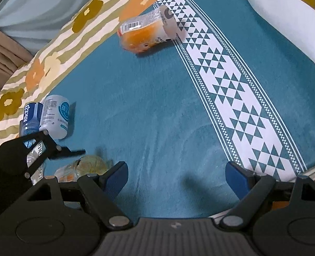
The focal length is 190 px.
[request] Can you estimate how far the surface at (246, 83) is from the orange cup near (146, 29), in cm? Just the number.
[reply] 15.9
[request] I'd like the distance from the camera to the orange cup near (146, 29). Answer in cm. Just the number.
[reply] 25.4
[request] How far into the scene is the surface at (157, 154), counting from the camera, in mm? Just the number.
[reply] 241
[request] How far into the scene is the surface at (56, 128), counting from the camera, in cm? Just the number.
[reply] 33.2
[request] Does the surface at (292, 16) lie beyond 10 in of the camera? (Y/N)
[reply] N.
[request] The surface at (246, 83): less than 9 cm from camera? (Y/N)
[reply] N.
